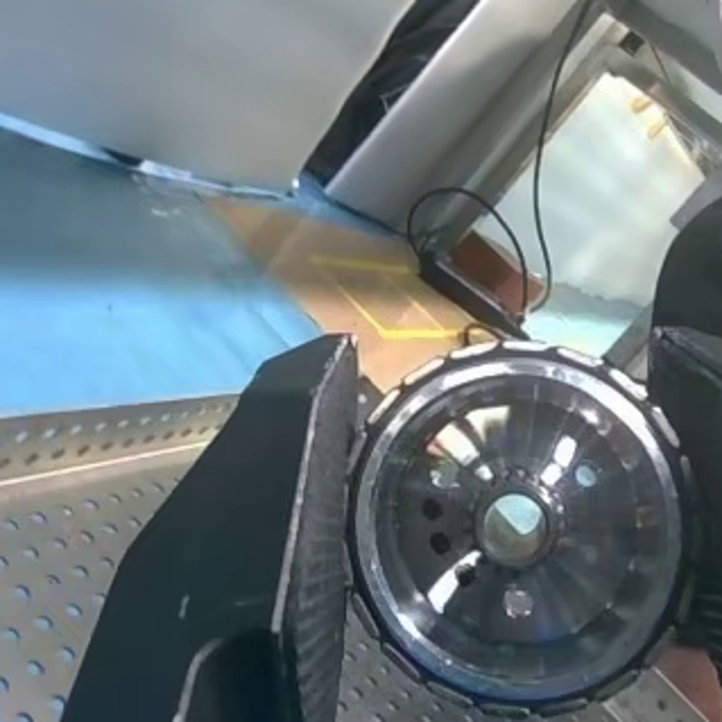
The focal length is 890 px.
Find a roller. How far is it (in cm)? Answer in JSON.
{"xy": [517, 528], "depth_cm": 8.2}
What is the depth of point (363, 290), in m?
0.92
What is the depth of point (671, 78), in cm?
122.9
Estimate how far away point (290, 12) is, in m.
0.80
